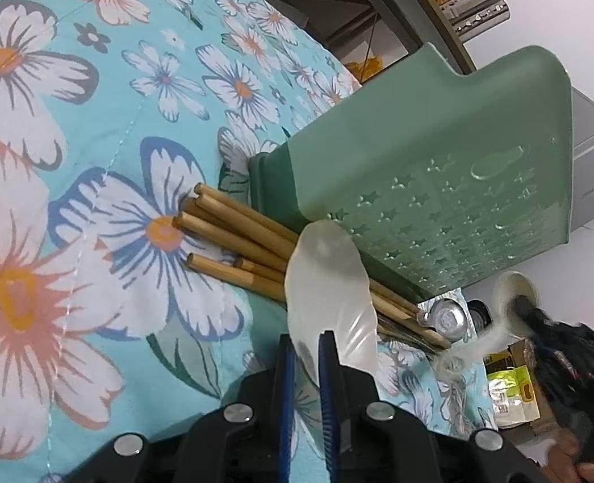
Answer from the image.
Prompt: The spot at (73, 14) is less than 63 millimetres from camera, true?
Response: No

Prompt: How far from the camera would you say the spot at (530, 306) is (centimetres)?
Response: 25.2 centimetres

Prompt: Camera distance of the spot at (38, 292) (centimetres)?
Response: 6.4 centimetres

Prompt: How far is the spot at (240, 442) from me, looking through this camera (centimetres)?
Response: 7.1 centimetres

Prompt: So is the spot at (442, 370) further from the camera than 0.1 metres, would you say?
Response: Yes

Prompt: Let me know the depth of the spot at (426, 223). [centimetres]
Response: 16.5 centimetres

